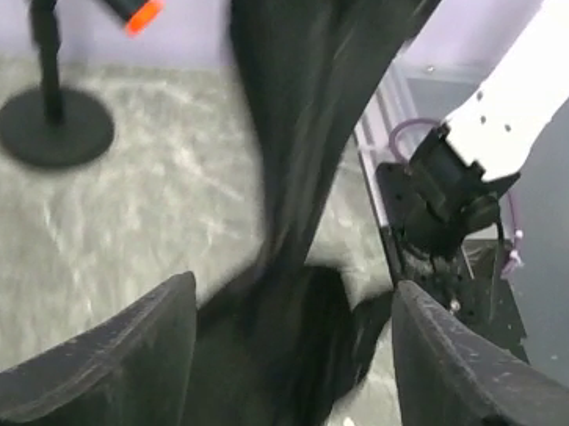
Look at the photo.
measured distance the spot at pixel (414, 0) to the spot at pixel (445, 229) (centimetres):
46.7
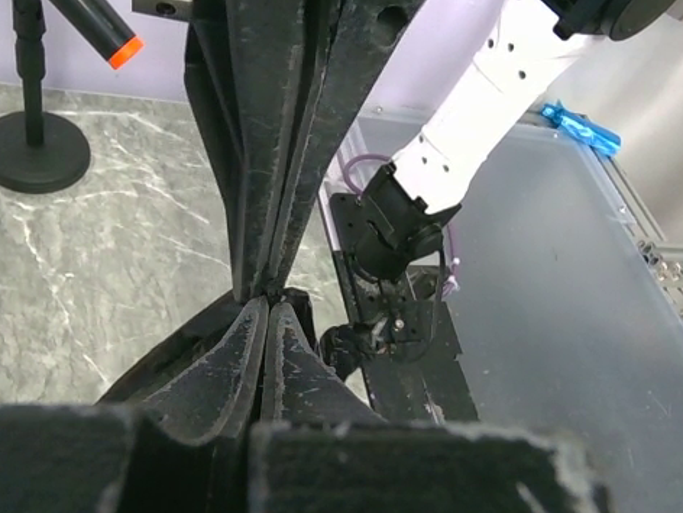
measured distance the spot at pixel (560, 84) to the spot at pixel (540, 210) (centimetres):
27.9
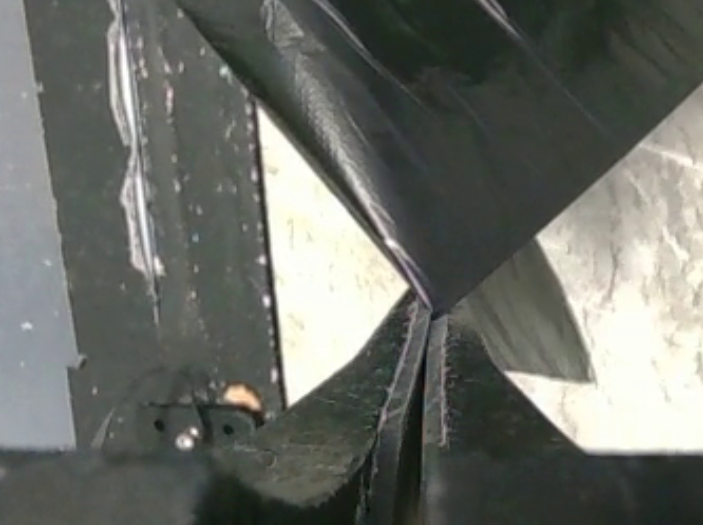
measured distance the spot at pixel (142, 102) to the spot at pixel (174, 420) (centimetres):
16.3
